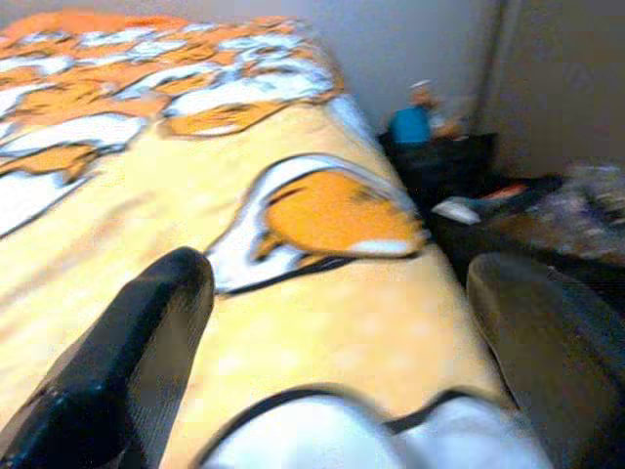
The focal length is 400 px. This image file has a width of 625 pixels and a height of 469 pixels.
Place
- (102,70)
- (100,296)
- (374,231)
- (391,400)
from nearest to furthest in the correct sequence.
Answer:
(391,400), (100,296), (374,231), (102,70)

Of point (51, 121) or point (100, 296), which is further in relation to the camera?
point (51, 121)

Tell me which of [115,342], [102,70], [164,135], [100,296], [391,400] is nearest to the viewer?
[115,342]

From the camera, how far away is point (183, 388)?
0.08 meters

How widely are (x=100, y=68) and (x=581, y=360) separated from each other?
83.8 centimetres

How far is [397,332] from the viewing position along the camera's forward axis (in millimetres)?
225

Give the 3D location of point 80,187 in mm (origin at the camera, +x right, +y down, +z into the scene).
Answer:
(-194, -37, 331)

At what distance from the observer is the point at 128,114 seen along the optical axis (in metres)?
0.48

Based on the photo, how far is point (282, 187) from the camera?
0.32m

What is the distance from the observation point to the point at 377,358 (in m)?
0.21

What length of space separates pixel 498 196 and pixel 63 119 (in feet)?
2.69

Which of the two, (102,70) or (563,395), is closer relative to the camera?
(563,395)

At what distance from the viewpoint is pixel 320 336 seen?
0.21 meters

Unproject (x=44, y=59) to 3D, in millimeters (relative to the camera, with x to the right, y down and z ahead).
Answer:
(-548, -353, 811)

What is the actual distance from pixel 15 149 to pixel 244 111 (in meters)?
0.24

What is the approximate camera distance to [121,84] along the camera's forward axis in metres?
0.61

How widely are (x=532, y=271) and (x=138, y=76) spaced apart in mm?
698

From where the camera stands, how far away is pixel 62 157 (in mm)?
379

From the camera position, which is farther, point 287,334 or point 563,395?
point 287,334

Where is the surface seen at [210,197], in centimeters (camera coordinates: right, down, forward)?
(-7.9, -2.6, 30.7)

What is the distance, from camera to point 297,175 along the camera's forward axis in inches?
13.17

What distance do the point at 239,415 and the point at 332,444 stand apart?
0.147ft

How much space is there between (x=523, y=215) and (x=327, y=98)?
1.716 ft
